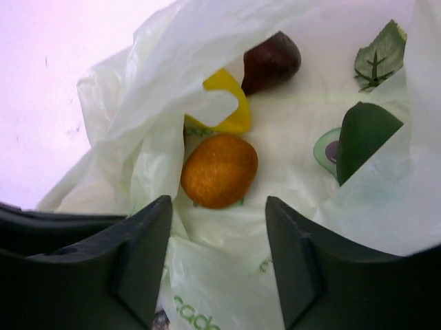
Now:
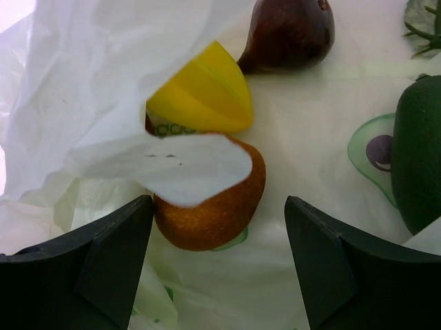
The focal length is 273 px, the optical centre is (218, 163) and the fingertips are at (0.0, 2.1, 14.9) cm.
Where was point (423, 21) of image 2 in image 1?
[365, 69]
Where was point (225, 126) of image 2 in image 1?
[232, 129]
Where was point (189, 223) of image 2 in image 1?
[205, 188]
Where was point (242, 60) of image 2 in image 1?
[244, 84]
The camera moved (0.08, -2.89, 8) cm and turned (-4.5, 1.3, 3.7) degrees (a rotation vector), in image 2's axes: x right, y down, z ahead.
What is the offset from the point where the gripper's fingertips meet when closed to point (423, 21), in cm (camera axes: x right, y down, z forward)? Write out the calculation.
Match in image 1: (365, 69)
Lens distortion: small
Without the rotation = (365, 69) rotated by (4.5, -1.3, -3.7) degrees = (355, 36)
Parallax in x = 355 - 423 = -68 px
Pixels from centre = 355 - 218 = 137 px
Depth = (focal length * move right - pixels from centre * move ahead) / parallax = (273 * 0.08 - 137 * 8) / (-68) = (21.84 - 1096) / (-68) = -1074.16 / (-68) = 15.8 cm
Right of the camera: about 12.1 cm
Down from the camera: about -8.3 cm
Offset = (right, down, depth) - fingertips = (12.1, -8.3, 15.8) - (0.0, 2.1, 14.9) = (12.1, -10.4, 0.9) cm
Between the fingers? no
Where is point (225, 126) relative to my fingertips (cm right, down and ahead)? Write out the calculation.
Match in image 1: (232, 129)
Lens distortion: small
Without the rotation = (232, 129) rotated by (4.5, -1.3, -3.7) degrees = (223, 106)
Parallax in y = 106 - 126 = -20 px
Pixels from centre = 106 - 163 = -57 px
Depth = (focal length * move down - pixels from centre * move ahead) / parallax = (273 * (-2.89) - (-57) * 8) / (-20) = (-788.97 - (-456)) / (-20) = -332.97 / (-20) = 16.6 cm
Right of the camera = (x - centre x) * depth / focal length = (225 - 218) * 16.6 / 273 = 0.4 cm
Down from the camera = (y - centre y) * depth / focal length = (126 - 163) * 16.6 / 273 = -2.2 cm
Offset = (right, down, depth) - fingertips = (0.4, -2.2, 16.6) - (0.0, 2.1, 14.9) = (0.4, -4.3, 1.7) cm
Between the fingers? no
